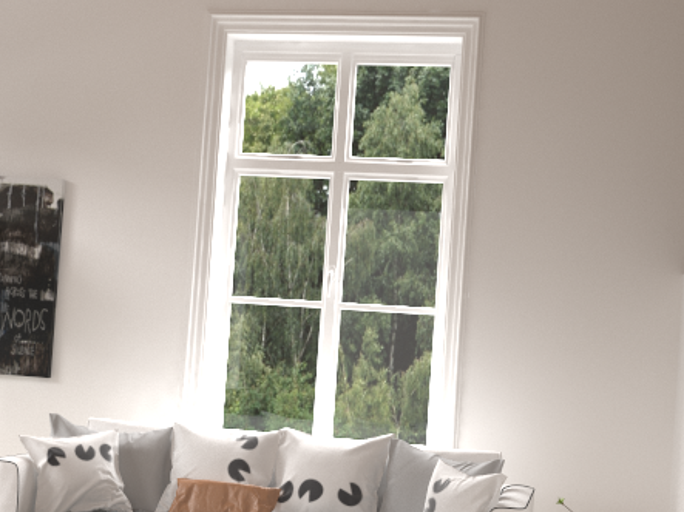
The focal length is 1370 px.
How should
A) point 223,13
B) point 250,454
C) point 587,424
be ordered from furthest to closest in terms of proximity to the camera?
1. point 223,13
2. point 587,424
3. point 250,454

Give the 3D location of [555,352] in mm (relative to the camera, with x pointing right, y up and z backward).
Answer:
(889, -405, -5777)

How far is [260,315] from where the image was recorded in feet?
20.4

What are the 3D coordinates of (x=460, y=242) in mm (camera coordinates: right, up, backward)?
(505, 55, -5888)

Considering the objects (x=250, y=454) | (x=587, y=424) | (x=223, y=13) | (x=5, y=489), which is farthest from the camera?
(x=223, y=13)

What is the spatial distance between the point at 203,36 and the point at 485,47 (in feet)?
4.14

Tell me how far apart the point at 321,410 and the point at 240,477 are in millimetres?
971

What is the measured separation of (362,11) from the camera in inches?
238

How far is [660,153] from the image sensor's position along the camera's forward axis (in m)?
5.77

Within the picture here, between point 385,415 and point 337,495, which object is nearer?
point 337,495

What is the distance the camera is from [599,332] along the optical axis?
5.75m

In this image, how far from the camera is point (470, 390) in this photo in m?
5.83

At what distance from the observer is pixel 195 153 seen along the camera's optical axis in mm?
6124

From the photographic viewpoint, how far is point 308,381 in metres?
6.16

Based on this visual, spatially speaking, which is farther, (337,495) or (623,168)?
(623,168)

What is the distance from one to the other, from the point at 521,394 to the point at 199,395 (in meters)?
1.41

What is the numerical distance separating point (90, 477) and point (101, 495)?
0.09 m

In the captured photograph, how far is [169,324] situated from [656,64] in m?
2.37

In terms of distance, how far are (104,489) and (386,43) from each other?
2392 millimetres

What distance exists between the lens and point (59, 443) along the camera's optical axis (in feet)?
16.8

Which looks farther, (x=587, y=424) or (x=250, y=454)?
(x=587, y=424)

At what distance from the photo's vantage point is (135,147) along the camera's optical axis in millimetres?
6176

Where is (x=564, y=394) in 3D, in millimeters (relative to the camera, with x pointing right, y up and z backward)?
(925, -578, -5757)
